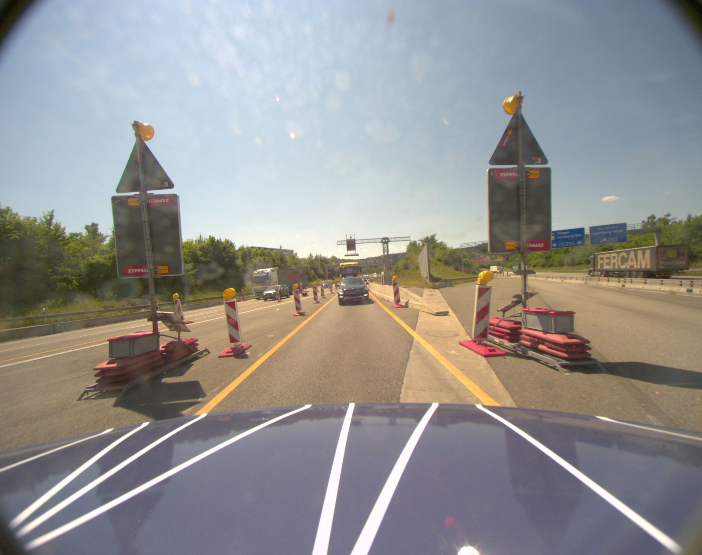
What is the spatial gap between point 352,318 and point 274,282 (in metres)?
24.1

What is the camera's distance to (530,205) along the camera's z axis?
4.58 m

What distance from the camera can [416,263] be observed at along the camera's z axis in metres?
60.5

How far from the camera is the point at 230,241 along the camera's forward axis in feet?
178

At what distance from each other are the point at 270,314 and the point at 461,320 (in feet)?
34.1

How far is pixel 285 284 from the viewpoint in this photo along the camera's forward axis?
1391 inches

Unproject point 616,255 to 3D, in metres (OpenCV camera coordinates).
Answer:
(37.88, -3.56, 35.30)

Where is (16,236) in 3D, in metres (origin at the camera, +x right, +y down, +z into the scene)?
(-33.64, -4.32, 24.67)

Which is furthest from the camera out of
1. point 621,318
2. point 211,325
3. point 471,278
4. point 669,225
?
point 669,225

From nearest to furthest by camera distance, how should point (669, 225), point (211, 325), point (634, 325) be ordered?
point (634, 325), point (211, 325), point (669, 225)

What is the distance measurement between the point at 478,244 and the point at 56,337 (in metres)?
60.6

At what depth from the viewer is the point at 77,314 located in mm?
22632

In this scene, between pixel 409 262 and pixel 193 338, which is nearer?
pixel 193 338

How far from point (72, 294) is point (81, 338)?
2370cm

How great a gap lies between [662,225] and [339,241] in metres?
66.3

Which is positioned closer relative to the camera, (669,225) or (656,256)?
(656,256)

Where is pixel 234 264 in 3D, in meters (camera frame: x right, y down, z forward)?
(-24.27, -3.18, 50.91)

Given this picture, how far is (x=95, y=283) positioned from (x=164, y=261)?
121 ft

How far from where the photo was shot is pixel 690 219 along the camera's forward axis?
4152 centimetres

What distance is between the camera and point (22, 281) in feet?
83.5

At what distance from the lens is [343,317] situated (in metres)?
11.0

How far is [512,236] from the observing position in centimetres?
463
